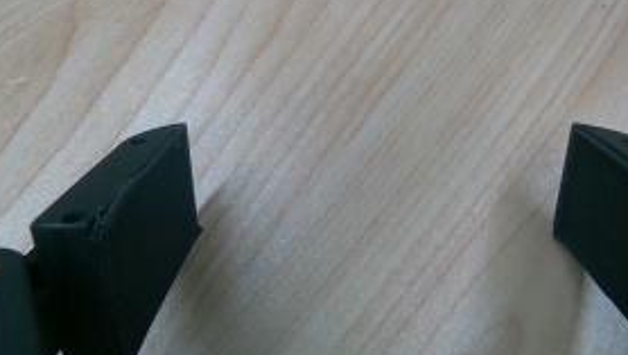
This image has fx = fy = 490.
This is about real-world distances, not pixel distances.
1. What's the length of the vector from the point at (159, 234) to the point at (278, 286)?
3 centimeters
2. How far does the point at (430, 127) lie from the point of view of this shot?
11 centimeters
3. Need to know the nearer one: the point at (159, 234) or the point at (504, 288).
The point at (159, 234)
